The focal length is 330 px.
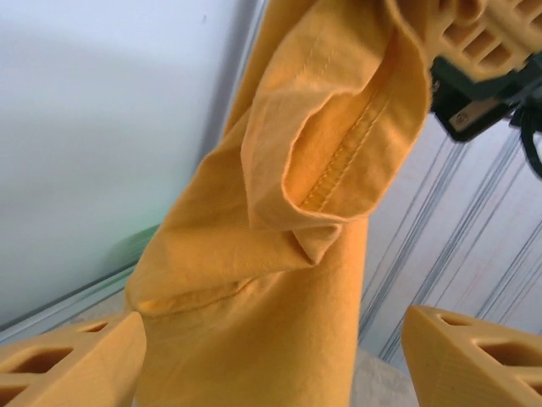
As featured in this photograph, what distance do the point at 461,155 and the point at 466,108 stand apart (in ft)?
1.728

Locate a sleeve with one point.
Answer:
(347, 144)

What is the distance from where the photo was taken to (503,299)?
0.647 meters

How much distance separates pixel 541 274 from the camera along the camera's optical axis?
61.4cm

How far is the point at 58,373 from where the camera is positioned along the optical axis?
6.1cm

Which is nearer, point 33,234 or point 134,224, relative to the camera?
point 33,234

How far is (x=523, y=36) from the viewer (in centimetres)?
11.7

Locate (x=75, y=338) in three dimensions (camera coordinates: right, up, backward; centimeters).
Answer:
(-4.3, -3.1, -7.4)

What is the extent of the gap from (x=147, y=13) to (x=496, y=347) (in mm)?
633

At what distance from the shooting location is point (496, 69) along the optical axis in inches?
4.94

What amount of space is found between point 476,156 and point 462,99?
1.747 ft

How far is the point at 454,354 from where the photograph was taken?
0.069 meters

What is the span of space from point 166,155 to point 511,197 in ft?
2.304

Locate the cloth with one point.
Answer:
(271,280)

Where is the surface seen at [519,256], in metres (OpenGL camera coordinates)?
(0.481, -0.105, -0.622)

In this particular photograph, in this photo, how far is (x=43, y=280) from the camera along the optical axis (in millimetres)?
588

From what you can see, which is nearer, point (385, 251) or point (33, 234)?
point (33, 234)

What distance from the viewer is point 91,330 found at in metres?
0.079

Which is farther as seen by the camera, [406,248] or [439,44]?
[406,248]
